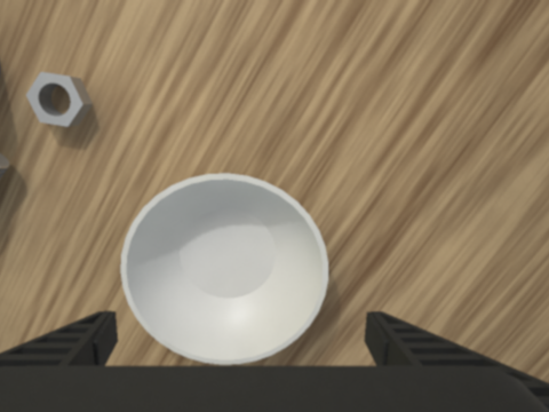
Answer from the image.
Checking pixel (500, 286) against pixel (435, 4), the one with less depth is pixel (435, 4).
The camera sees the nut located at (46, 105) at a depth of 0.202 m.
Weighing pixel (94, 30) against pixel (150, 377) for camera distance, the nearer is pixel (150, 377).
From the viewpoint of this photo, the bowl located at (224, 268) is 0.237 m away.
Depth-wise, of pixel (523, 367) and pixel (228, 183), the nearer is pixel (228, 183).
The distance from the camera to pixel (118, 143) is 0.217 m.
